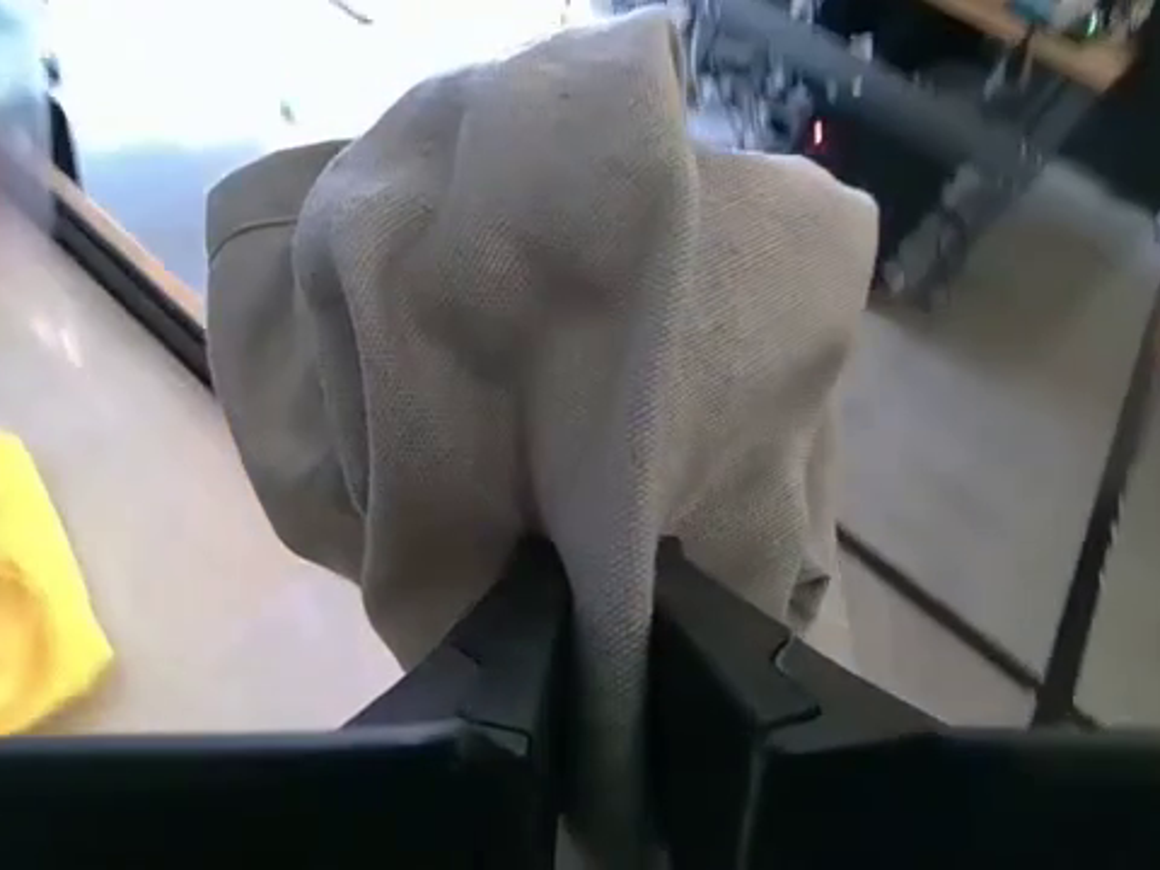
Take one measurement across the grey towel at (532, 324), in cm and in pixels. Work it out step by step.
True span: about 9.6 cm
Opposite edges: (356, 144), (811, 610)
Apparent span = sqrt((811 - 356)^2 + (610 - 144)^2) = 651 px
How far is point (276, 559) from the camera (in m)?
0.42
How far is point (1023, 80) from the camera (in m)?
2.47
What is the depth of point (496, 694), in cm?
6.4
